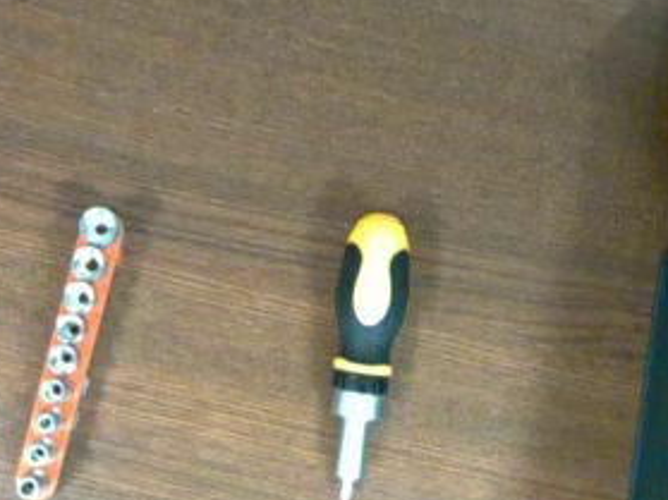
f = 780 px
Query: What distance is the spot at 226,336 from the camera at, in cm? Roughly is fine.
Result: Roughly 34 cm.
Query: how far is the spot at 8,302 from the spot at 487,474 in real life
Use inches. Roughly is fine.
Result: Roughly 9 in.
